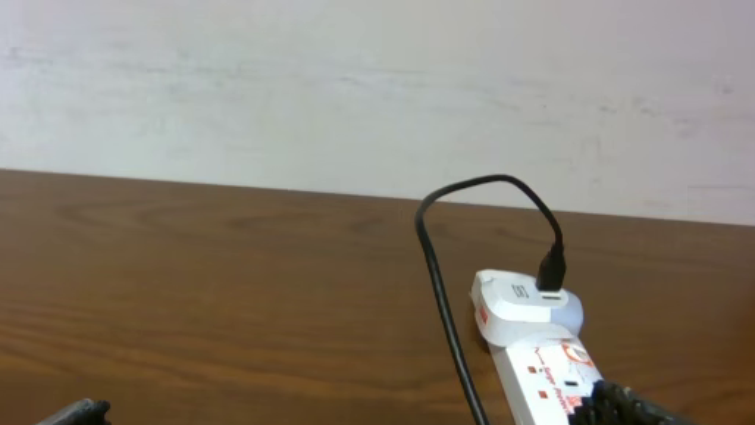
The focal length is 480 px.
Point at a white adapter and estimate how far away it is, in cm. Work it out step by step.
Position in the image: (529, 321)
Opposite edges: (508, 399), (594, 367)
Span in pixels = √((594 − 508)² + (399 − 367)²) = 92 px
Physical span ≈ 6.5 cm
Distance = focal length × physical span ÷ span in pixels = 480 × 6.5 ÷ 92 = 33.9 cm
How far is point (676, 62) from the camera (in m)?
0.525
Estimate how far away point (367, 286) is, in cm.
43.7
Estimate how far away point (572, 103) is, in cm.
55.6
